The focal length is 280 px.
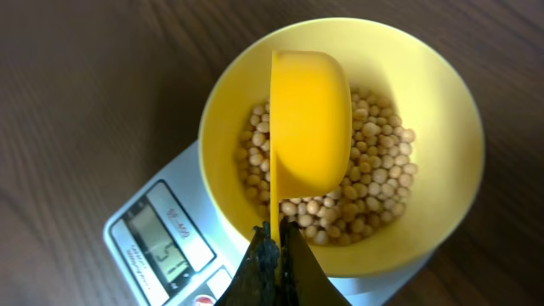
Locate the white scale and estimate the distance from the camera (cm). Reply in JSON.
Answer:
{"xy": [157, 234], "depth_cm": 18.5}

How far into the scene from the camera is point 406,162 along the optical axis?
0.147 metres

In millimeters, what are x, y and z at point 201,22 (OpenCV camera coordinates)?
(-65, -123, 261)

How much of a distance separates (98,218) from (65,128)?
0.309 ft

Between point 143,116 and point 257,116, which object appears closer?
point 257,116

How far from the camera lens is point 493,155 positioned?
0.185 m

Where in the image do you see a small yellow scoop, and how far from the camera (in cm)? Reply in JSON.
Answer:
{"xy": [310, 119], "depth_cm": 9.3}

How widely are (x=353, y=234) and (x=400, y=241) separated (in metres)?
0.024

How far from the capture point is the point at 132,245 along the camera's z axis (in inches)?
7.40

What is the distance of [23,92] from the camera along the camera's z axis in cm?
26.9

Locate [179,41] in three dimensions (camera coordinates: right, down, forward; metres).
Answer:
(-0.084, -0.104, 0.258)

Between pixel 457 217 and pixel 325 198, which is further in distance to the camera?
pixel 325 198

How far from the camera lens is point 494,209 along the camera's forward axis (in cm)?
17.5

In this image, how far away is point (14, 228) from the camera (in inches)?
8.83

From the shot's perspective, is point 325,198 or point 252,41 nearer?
point 325,198

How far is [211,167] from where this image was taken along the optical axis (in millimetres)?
128

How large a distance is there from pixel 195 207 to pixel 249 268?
0.124 m

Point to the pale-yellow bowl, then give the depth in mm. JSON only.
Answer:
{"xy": [442, 110], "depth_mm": 124}

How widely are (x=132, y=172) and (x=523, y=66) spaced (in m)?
0.309

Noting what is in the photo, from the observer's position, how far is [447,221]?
0.105m
